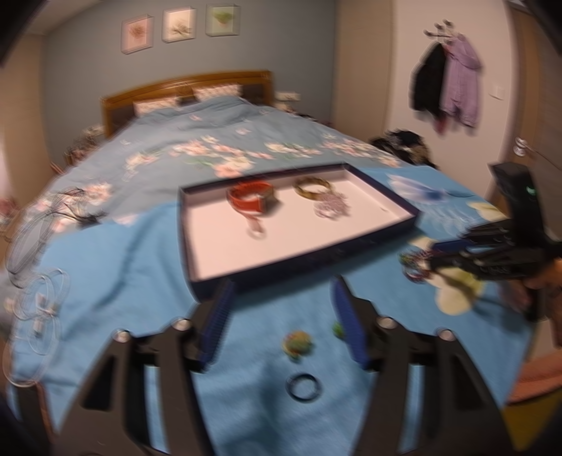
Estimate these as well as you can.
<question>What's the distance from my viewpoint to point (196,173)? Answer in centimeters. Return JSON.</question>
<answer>{"value_cm": 50.9}</answer>
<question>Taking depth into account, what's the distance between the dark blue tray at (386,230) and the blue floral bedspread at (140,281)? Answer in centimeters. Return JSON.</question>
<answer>{"value_cm": 28.1}</answer>
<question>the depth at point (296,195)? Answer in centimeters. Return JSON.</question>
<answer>{"value_cm": 33.9}</answer>
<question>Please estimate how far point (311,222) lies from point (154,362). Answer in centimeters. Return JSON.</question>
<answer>{"value_cm": 24.3}</answer>
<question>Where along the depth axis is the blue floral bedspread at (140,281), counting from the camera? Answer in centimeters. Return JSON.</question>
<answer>{"value_cm": 18.8}</answer>
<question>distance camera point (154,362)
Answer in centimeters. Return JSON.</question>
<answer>{"value_cm": 6.1}</answer>
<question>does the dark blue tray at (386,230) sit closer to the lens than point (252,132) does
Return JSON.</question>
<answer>{"value": true}</answer>
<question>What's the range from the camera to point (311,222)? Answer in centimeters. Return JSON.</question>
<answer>{"value_cm": 28.0}</answer>
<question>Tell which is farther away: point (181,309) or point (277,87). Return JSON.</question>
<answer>{"value": "point (277,87)"}</answer>
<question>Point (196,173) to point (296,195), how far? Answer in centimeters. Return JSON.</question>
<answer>{"value_cm": 30.7}</answer>
